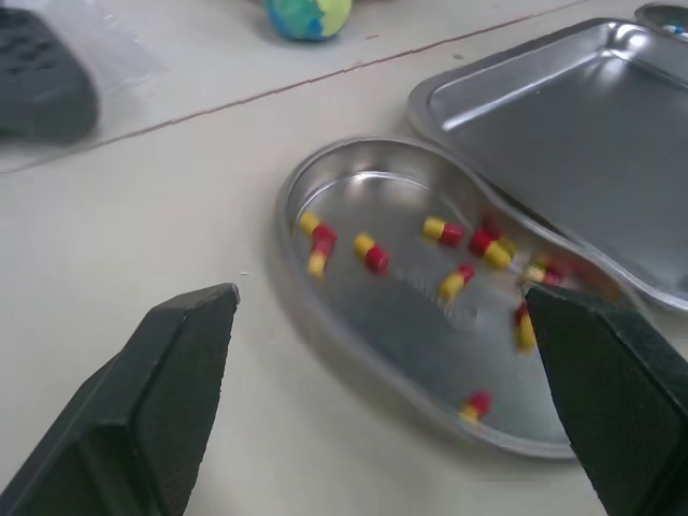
Input: How far is the spot at <273, 245> from the spot at <159, 210>?
A) 0.122 meters B) 0.060 meters
Output: B
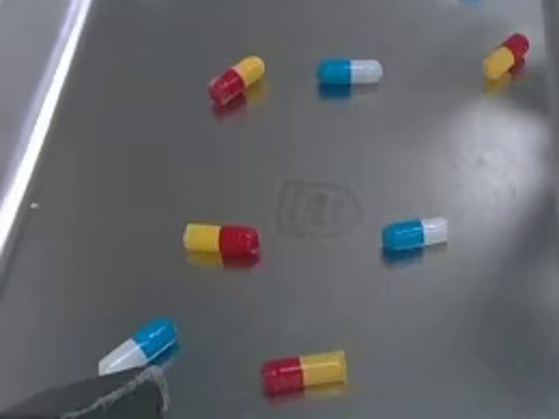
Input: How far is the spot at <269, 293> from the spot at <521, 59>?
A) 0.117 meters B) 0.073 meters
Output: A
